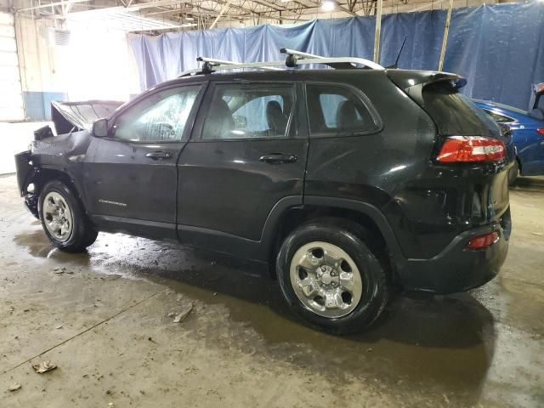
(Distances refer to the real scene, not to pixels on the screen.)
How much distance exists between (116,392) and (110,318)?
0.83 m

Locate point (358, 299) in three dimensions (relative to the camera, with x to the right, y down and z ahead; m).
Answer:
(0.54, 0.60, 2.61)

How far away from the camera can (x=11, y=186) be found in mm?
7293

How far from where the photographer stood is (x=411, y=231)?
94.3 inches

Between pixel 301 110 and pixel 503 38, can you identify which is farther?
pixel 503 38

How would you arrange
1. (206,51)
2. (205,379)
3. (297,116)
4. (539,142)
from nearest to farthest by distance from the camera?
(205,379) < (297,116) < (539,142) < (206,51)

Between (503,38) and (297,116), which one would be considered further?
(503,38)

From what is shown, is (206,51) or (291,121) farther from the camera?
(206,51)

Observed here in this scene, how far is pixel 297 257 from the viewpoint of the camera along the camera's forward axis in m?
2.77

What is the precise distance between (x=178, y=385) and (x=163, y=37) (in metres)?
11.5

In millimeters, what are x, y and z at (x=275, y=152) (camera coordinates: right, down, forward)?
(25, -338, 2752)

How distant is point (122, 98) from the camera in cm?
2042

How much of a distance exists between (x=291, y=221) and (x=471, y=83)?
23.9ft

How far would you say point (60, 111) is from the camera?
5570mm

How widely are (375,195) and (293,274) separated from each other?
79 cm

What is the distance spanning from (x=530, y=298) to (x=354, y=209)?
1.81m

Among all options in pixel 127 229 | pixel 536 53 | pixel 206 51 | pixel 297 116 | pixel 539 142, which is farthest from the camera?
pixel 206 51

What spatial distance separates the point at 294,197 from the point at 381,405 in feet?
4.16

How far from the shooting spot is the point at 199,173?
307 centimetres

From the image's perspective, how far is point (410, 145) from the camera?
7.74ft

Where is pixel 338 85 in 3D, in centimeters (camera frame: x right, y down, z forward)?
(43, -76, 267)

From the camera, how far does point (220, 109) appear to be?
3137mm

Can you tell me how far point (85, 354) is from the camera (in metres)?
2.54
